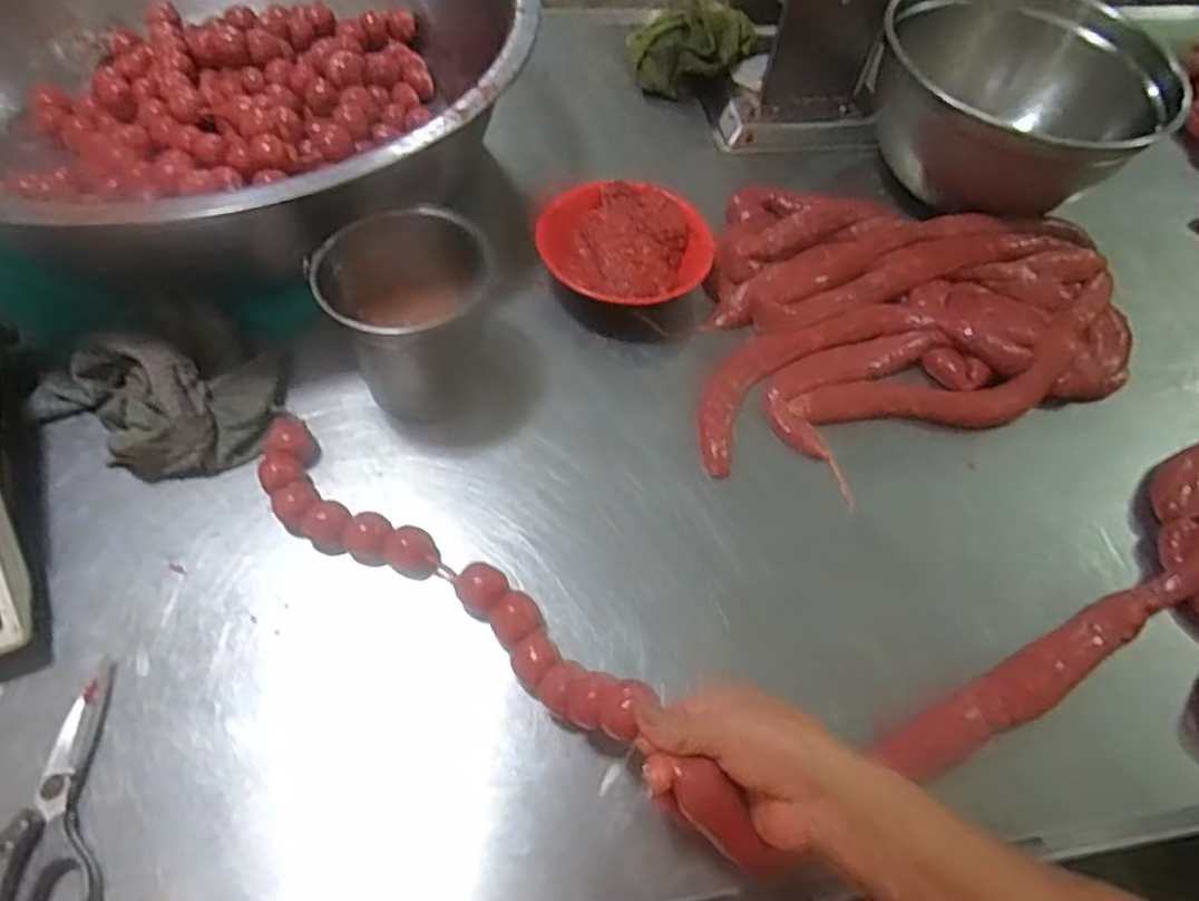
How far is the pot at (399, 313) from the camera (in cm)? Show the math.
Opposite edges: (402, 208), (403, 422)
Actual size ≈ 18.2 cm
Size in the image = √((403 - 402)² + (422 - 208)²) = 214 px
Focal length ≈ 720 px
Distance from the camera = focal length · actual size / size in the image = 720 · 18.2 / 214 = 61.2 cm
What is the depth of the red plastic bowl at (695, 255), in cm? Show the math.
Opposite edges: (534, 243), (714, 243)
Actual size ≈ 18.5 cm
Size in the image = 714 - 534 = 180 px
Distance from the camera = focal length · actual size / size in the image = 720 · 18.5 / 180 = 74.0 cm
